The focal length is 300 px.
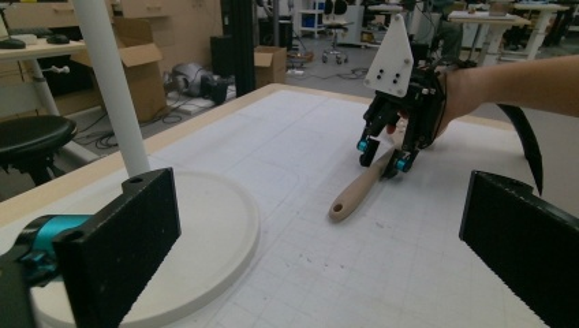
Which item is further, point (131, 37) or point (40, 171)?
point (131, 37)

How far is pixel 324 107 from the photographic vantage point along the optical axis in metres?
0.688

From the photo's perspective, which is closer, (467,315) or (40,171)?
(467,315)

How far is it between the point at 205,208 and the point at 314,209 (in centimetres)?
12.6

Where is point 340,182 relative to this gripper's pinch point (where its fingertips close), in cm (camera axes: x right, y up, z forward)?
(6.1, -1.8, 29.5)

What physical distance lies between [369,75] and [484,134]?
36.0 centimetres

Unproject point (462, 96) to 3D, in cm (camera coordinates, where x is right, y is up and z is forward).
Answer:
(21.9, 8.6, 37.5)

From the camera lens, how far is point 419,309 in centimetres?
24.0

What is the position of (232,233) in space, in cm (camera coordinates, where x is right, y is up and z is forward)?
(-5.6, -6.8, 29.4)

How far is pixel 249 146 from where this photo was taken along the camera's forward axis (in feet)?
1.633

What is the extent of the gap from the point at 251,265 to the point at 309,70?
12.319ft

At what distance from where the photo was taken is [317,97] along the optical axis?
75.2cm

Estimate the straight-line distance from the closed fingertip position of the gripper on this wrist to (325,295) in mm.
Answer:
171

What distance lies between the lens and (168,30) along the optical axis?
296.6cm

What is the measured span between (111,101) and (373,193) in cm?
30.6

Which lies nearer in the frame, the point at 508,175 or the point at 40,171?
the point at 508,175

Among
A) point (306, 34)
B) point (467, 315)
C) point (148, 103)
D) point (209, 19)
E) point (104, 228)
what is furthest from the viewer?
point (306, 34)

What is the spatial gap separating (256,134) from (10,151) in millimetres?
853

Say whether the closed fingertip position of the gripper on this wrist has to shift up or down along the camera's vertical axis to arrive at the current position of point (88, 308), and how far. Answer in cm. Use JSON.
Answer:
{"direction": "down", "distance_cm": 2.1}

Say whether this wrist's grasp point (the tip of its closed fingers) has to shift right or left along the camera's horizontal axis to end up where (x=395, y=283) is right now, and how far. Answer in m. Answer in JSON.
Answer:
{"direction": "right", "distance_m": 0.084}

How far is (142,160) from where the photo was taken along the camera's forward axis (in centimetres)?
25.2

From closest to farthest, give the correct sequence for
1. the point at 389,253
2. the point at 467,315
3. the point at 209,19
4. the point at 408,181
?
the point at 467,315
the point at 389,253
the point at 408,181
the point at 209,19

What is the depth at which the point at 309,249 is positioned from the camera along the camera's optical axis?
29.6 cm

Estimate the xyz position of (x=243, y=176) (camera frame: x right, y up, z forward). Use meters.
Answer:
(-0.064, -0.018, 0.413)

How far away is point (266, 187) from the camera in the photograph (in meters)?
0.392

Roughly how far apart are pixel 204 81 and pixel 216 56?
0.675 meters

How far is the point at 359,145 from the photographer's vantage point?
1.371 feet
